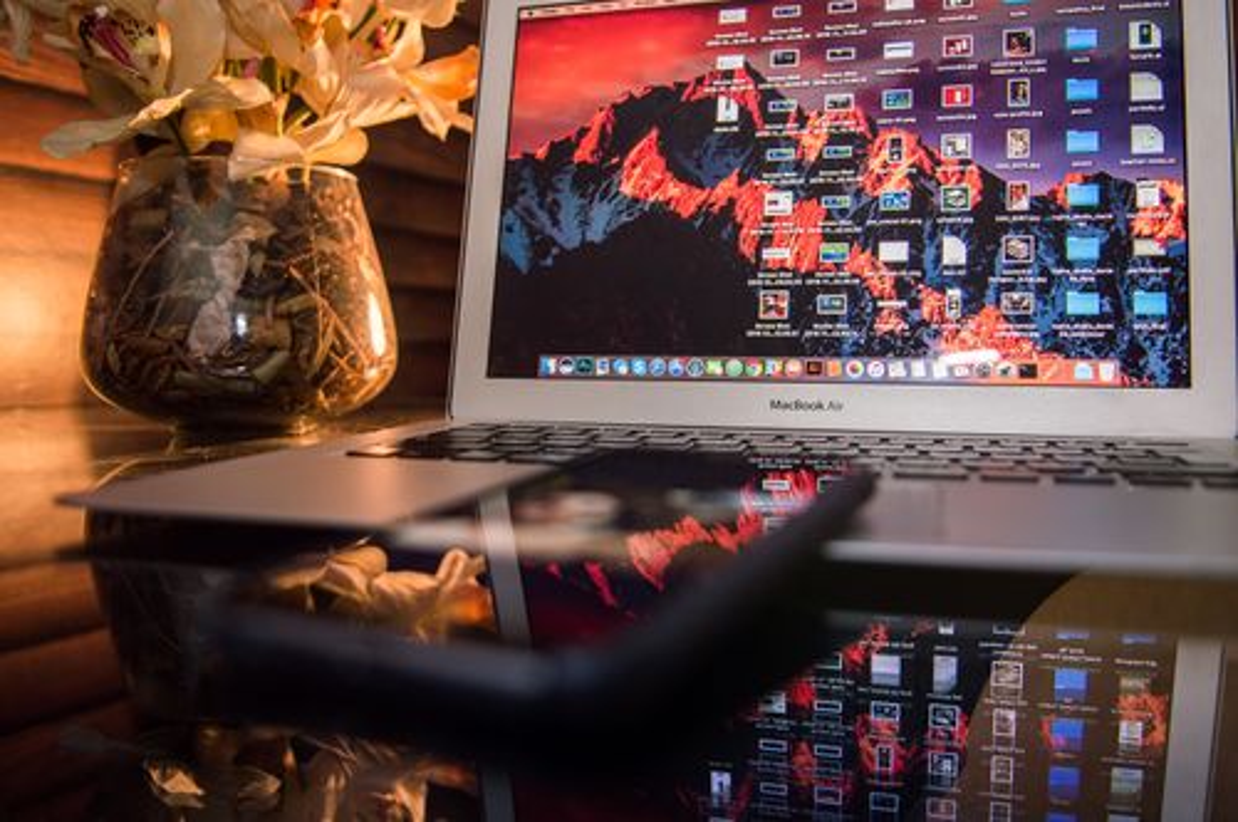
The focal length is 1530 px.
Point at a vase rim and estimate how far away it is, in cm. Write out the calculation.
Location: (224, 162)
Endpoints: (120, 162), (355, 174)
Size in pixels = √((355 − 120)² + (174 − 162)²) = 235 px
Actual size ≈ 10.6 cm
Distance from the camera = focal length × actual size / size in pixels = 1530 × 10.6 / 235 = 69.0 cm
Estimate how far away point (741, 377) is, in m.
0.721
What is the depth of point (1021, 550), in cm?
49.1
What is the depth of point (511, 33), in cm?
77.1
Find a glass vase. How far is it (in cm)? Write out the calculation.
Location: (236, 298)
Endpoints: (92, 281), (392, 320)
Size in pixels = √((392 − 92)² + (320 − 281)²) = 303 px
Actual size ≈ 13.7 cm
Distance from the camera = focal length × actual size / size in pixels = 1530 × 13.7 / 303 = 69.2 cm
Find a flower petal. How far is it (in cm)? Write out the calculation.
Location: (85, 137)
Endpoints: (43, 147), (129, 122)
Size in pixels = √((129 − 43)² + (147 − 122)²) = 90 px
Actual size ≈ 3.9 cm
Distance from the camera = focal length × actual size / size in pixels = 1530 × 3.9 / 90 = 66.3 cm
